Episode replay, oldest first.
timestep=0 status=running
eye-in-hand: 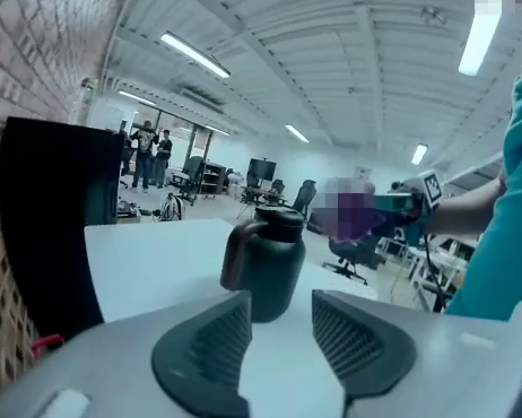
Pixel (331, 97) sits 2.7 m from the camera.
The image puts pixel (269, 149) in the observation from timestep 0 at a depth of 5.1 m.
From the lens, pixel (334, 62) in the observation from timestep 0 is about 1.8 m away.
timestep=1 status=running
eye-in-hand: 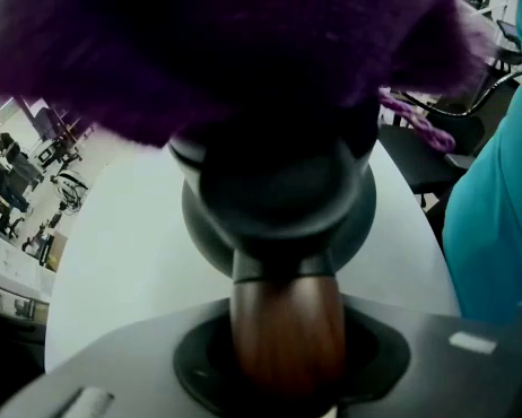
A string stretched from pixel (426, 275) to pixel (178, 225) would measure 0.4 m.
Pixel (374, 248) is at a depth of 0.2 m.
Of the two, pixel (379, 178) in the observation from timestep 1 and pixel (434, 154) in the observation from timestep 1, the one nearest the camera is pixel (379, 178) in the observation from timestep 1.
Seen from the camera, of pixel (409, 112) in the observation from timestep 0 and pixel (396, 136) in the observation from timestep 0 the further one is pixel (396, 136) in the observation from timestep 0.
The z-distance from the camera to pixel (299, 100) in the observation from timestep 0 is 2.9 m.
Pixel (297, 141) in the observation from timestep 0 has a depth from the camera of 4.8 m.
